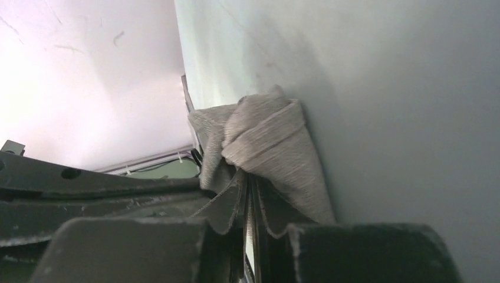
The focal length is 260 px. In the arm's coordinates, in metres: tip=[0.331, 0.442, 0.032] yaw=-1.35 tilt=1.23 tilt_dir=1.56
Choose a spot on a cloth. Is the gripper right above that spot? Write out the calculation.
Cloth: pixel (254, 137)
Spot straight below the gripper: (249, 170)
Error right in the image ~ 0.022 m
Error up in the image ~ 0.042 m
Image right, in the arm's axes = (cos(yaw), sin(yaw)) = (cos(-1.35), sin(-1.35)) = (0.219, -0.976)
Image up, in the arm's axes = (-sin(yaw), cos(yaw)) = (0.976, 0.219)
Move = error right * image right + error up * image up = 0.022 * (0.219, -0.976) + 0.042 * (0.976, 0.219) = (0.046, -0.012) m
Goal = tip + move = (0.331, 0.442) + (0.046, -0.012) = (0.377, 0.430) m
Length of the move = sqrt(0.046**2 + (-0.012)**2) = 0.048 m
Lined up (within 0.02 m)? 0.048 >= 0.02, so no
